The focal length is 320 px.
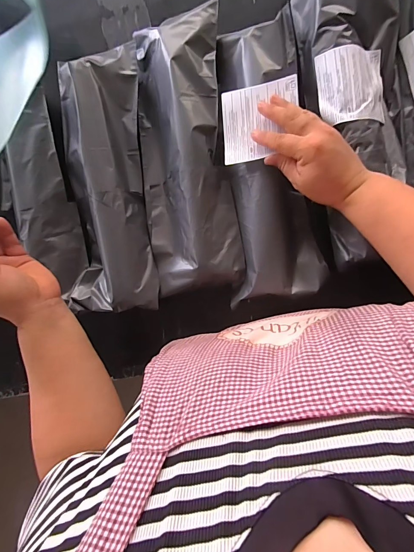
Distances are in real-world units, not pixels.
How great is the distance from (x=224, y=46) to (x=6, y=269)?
418 millimetres

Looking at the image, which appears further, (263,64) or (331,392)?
(263,64)

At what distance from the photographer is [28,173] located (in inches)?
18.65

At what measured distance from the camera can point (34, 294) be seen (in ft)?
1.165

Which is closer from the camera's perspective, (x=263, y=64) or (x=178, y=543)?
(x=178, y=543)

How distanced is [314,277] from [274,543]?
1.048 ft

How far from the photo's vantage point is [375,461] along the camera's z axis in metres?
0.190

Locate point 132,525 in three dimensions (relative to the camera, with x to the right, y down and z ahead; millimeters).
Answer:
(-47, 154, 199)

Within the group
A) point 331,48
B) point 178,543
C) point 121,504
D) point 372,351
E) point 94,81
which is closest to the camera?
point 178,543

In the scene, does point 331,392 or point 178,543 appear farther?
point 331,392

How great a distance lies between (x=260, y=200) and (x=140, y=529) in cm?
36.7

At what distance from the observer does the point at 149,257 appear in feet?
1.562

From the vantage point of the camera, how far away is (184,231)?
456 mm

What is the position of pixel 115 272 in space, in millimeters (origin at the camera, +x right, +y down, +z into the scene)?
(-134, -6, 457)

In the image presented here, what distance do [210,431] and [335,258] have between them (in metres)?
0.307

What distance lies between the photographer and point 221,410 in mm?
247

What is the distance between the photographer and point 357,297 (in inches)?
16.94

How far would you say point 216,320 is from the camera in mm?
498

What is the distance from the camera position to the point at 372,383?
225 millimetres

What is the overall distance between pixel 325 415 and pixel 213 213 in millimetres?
299

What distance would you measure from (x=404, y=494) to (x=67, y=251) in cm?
47.3

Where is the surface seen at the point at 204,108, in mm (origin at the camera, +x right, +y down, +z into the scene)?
(-4, -233, 437)

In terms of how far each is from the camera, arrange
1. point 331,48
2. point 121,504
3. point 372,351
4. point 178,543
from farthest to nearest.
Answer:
point 331,48
point 372,351
point 121,504
point 178,543
